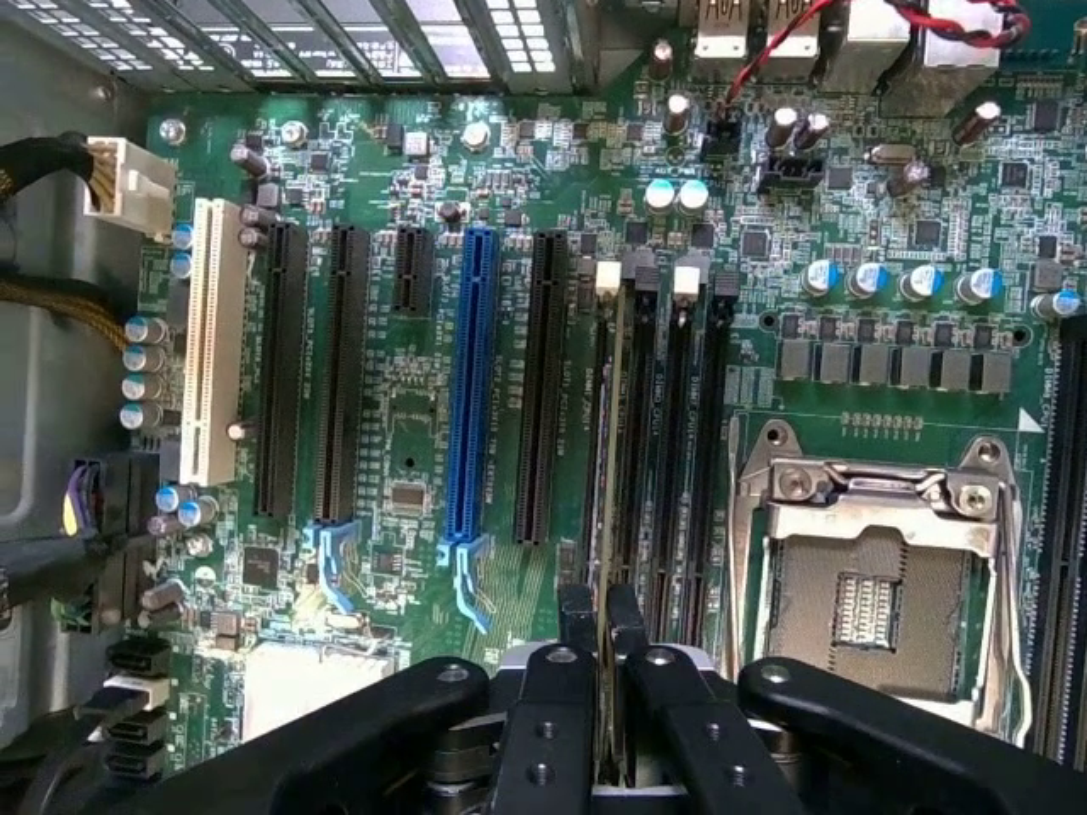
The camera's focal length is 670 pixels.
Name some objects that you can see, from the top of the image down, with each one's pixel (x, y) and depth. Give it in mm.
- white power connector: [145, 184]; 196 mm
- black expansion slot: [413, 253]; 193 mm
- green motherboard: [848, 282]; 183 mm
- white expansion slot: [218, 286]; 196 mm
- black expansion slot: [726, 292]; 172 mm
- black expansion slot: [284, 323]; 202 mm
- black memory slot: [602, 335]; 191 mm
- black expansion slot: [340, 384]; 198 mm
- black expansion slot: [542, 384]; 191 mm
- black expansion slot: [639, 401]; 191 mm
- black memory slot: [668, 477]; 189 mm
- blue expansion slot: [461, 544]; 190 mm
- black cable connector: [111, 705]; 201 mm
- black expansion slot: [1058, 732]; 177 mm

